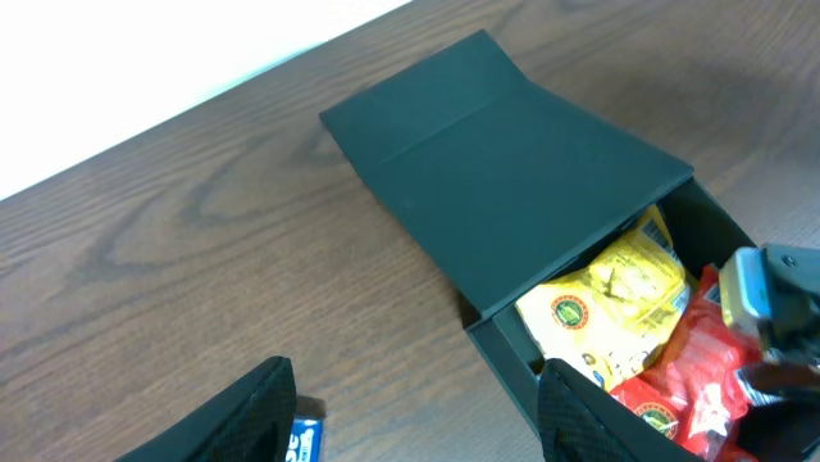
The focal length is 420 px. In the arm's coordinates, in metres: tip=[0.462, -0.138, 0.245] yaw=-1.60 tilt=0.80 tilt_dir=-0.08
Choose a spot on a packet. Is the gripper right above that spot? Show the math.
Packet: pixel (598, 313)
Going straight down, the gripper lands at: (393, 380)
Error right in the picture ≈ 0.149 m
Error up in the picture ≈ 0.047 m
Picture right, in the arm's axes = (cos(yaw), sin(yaw)) = (cos(-1.60), sin(-1.60)) = (-0.029, -1.000)
Picture up, in the arm's axes = (-sin(yaw), cos(yaw)) = (1.000, -0.029)
Move = error right × picture right + error up × picture up = 0.149 × (-0.029, -1.000) + 0.047 × (1.000, -0.029) = (0.043, -0.150) m
New position = tip + move = (0.462, -0.138) + (0.043, -0.150) = (0.505, -0.288) m
Distance to move = √(0.043² + (-0.150)²) = 0.156 m
Lined up (within 0.02 m)? 0.156 ≥ 0.02, so no
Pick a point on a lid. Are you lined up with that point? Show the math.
Lid: pixel (508, 177)
Going straight down, the gripper lands at: (393, 380)
Error right in the picture ≈ 0.088 m
Error up in the picture ≈ 0.158 m
Picture right, in the arm's axes = (cos(yaw), sin(yaw)) = (cos(-1.60), sin(-1.60)) = (-0.029, -1.000)
Picture up, in the arm's axes = (-sin(yaw), cos(yaw)) = (1.000, -0.029)
Move = error right × picture right + error up × picture up = 0.088 × (-0.029, -1.000) + 0.158 × (1.000, -0.029) = (0.155, -0.093) m
New position = tip + move = (0.462, -0.138) + (0.155, -0.093) = (0.617, -0.231) m
Distance to move = √(0.155² + (-0.093)²) = 0.181 m
Lined up (within 0.02 m)? 0.181 ≥ 0.02, so no
